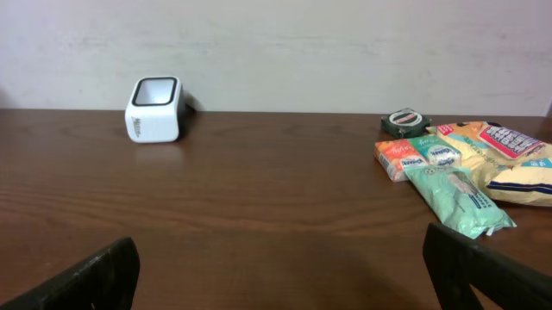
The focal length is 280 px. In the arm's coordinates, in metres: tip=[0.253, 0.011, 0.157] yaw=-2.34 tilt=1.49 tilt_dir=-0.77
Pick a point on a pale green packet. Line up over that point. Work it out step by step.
Pale green packet: at (457, 200)
Going straight down, the gripper lands: below the picture
Offset right in the picture ~ 0.212 m
Offset up in the picture ~ 0.188 m
Picture right, in the arm's axes = (cos(yaw), sin(yaw)) = (cos(-2.34), sin(-2.34)) = (-0.696, -0.718)
Picture up, in the arm's axes = (-sin(yaw), cos(yaw)) = (0.718, -0.696)
Move = offset right * picture right + offset up * picture up = 0.212 * (-0.696, -0.718) + 0.188 * (0.718, -0.696) = (-0.013, -0.283) m
Goal = tip + move = (0.253, 0.011) + (-0.013, -0.283) = (0.240, -0.272) m
Length of the move = sqrt((-0.013)**2 + (-0.283)**2) = 0.283 m
Lined up before moving (within 0.02 m)? 0.283 >= 0.02, so no
